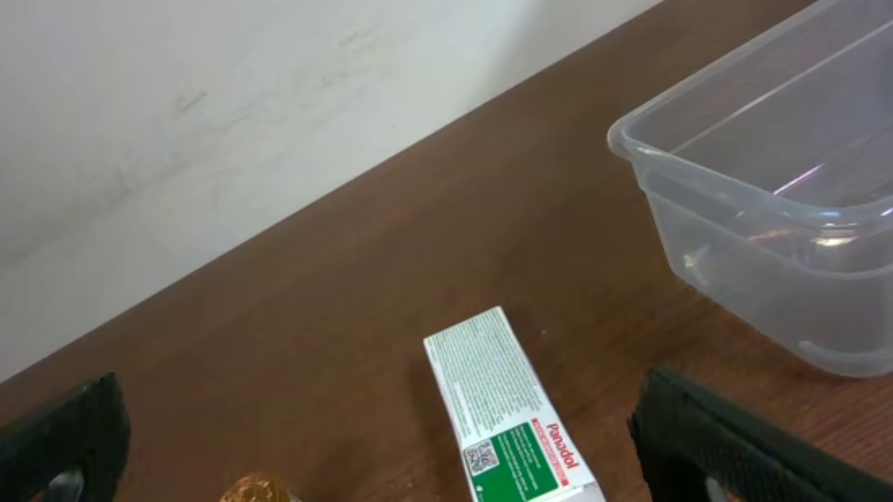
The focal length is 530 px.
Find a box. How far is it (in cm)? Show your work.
Location: (522, 459)
Opposite edges: (458, 444), (550, 403)
Apparent size = √((550 − 458)² + (444 − 403)²) = 101 px
Real size ≈ 4.8 cm
Depth = focal length × real size / apparent size = 530 × 4.8 / 101 = 25.2 cm
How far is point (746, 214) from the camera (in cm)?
21.2
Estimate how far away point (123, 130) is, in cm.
55.8
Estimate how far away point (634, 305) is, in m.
0.31
